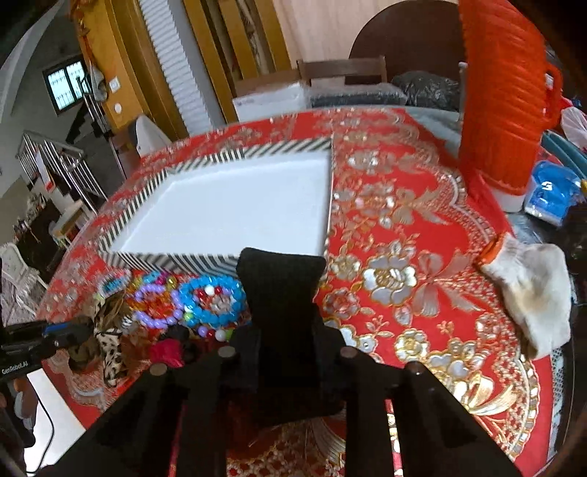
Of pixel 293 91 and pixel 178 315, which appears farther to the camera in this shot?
pixel 293 91

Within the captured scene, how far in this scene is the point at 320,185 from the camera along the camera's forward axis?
0.279 m

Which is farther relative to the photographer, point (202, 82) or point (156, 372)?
point (202, 82)

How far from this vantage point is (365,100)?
558 millimetres

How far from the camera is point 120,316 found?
0.201 m

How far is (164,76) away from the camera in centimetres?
85.6

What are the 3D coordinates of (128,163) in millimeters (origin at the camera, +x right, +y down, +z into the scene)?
(-1012, -573, 1137)

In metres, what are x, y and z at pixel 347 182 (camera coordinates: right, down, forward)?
(0.084, -0.090, 0.277)

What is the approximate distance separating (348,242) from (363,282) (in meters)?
0.047

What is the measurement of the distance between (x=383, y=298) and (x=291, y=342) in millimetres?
106

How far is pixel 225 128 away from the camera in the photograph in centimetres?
59.9

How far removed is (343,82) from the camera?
3.031 feet

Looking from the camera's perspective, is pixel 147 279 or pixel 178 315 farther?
pixel 147 279

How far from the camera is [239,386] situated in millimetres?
61

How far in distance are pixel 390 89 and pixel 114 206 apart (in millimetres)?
903

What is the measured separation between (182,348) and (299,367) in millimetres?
102

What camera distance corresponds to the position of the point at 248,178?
331 millimetres
